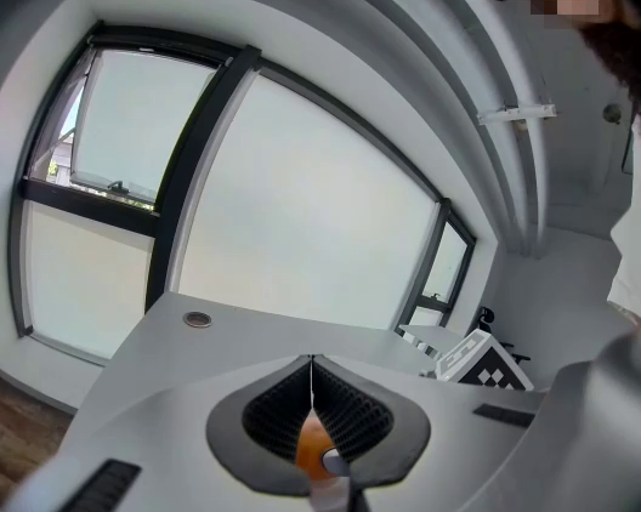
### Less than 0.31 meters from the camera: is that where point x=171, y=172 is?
no

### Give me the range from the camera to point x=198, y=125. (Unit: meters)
I'd estimate 0.521 meters.

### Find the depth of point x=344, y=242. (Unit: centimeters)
The depth is 100.2 centimeters.

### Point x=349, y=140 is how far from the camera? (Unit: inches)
The depth is 35.1 inches.

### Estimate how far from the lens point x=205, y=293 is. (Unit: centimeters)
Depth: 73.0 centimeters.

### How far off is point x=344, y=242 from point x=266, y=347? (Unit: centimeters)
Around 74.8 centimeters.

